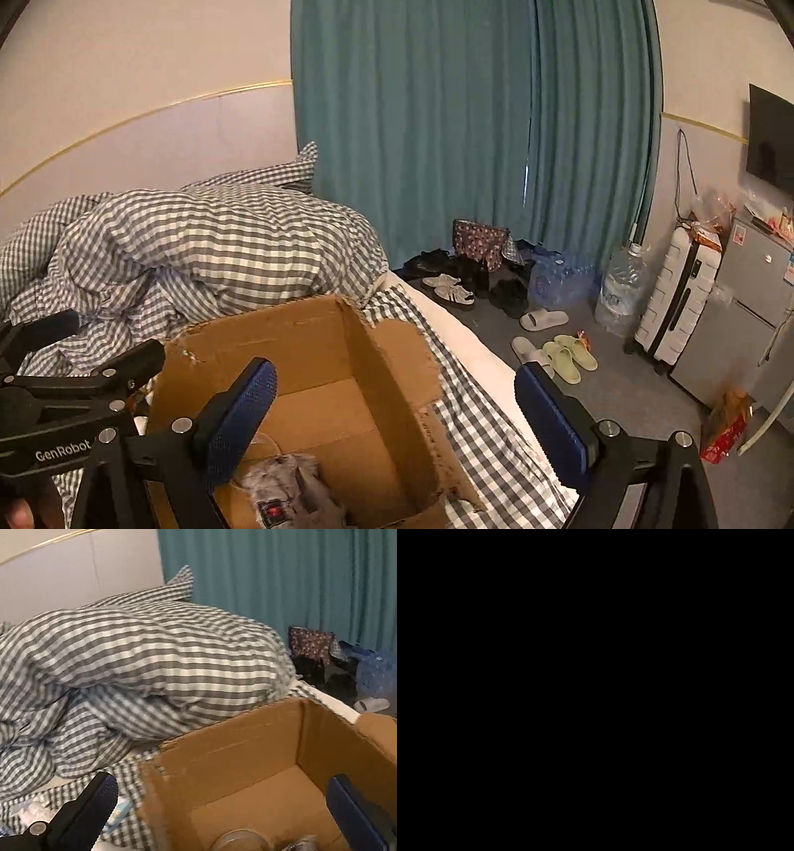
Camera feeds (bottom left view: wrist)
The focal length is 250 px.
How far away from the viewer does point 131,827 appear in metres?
0.38

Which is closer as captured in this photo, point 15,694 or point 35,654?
point 35,654

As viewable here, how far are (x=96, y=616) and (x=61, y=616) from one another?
63mm

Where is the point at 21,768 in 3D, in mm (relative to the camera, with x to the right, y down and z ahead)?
(-401, 167, 449)

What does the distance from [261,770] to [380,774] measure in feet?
0.65

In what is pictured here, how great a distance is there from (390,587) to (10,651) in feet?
7.42

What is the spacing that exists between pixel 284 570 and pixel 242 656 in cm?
155.6

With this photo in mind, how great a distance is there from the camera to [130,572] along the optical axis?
116.6 cm

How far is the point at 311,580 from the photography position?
1700 millimetres

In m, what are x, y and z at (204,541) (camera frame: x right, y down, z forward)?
(0.018, -0.851, 1.277)

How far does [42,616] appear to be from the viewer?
34.5 cm

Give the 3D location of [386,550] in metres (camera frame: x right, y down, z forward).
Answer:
(1.423, -1.131, 1.361)

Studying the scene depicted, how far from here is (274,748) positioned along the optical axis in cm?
37.5

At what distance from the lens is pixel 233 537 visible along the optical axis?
133.1 centimetres

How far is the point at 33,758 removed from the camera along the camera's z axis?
45.7 centimetres

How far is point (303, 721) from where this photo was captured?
36.3 centimetres

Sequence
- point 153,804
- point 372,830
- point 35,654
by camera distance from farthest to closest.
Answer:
point 35,654, point 153,804, point 372,830

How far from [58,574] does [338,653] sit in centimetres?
199.4

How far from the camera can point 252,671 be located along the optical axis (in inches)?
13.93

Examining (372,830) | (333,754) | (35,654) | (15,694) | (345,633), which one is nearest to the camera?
(372,830)

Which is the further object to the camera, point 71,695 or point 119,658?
point 71,695

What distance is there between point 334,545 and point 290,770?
6.455 ft

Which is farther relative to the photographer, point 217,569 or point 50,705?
point 217,569
